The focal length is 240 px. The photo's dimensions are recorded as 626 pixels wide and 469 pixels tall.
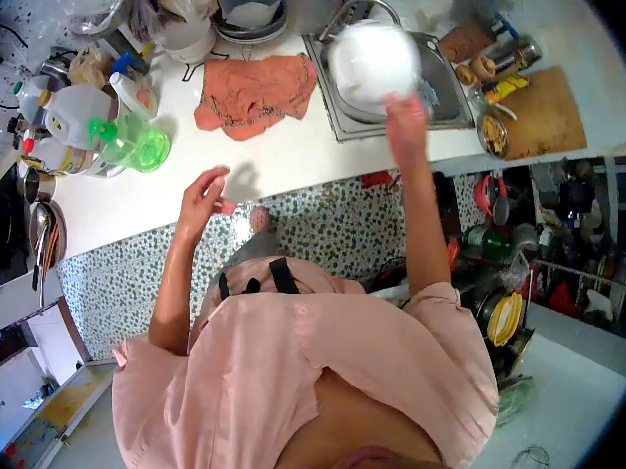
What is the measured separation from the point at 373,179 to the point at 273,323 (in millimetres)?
1328

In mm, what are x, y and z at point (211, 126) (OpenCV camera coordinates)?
(-251, -271, 520)

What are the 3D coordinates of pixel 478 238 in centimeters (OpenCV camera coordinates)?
(119.6, 3.7, 143.2)

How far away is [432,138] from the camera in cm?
129.4

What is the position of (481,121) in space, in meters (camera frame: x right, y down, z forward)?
(0.628, -0.404, 0.649)

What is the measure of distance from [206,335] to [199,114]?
0.534 meters

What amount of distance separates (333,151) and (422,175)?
0.323 m

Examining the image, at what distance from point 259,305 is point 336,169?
17.12 inches

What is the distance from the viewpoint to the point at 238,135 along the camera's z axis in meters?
0.541

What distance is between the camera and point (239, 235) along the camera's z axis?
1.377m

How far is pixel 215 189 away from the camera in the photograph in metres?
0.359

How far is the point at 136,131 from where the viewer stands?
0.405 meters

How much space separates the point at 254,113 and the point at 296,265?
15.25 inches

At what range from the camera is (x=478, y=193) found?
1591 mm

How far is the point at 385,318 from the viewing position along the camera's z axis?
28.8 cm

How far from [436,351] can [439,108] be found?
0.937 m

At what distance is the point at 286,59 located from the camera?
0.531 metres

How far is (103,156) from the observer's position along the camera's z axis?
0.375 metres
